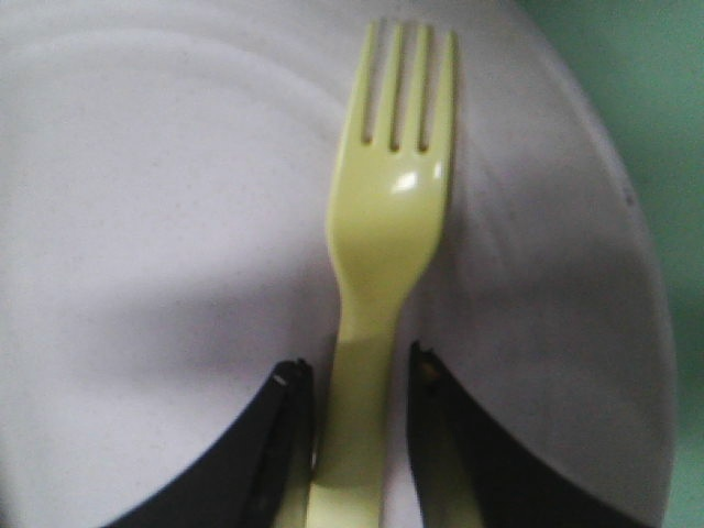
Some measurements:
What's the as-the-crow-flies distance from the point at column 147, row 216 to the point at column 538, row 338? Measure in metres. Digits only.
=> 0.094
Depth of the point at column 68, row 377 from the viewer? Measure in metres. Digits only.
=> 0.136
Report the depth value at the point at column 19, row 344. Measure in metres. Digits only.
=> 0.136
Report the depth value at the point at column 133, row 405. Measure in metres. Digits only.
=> 0.136
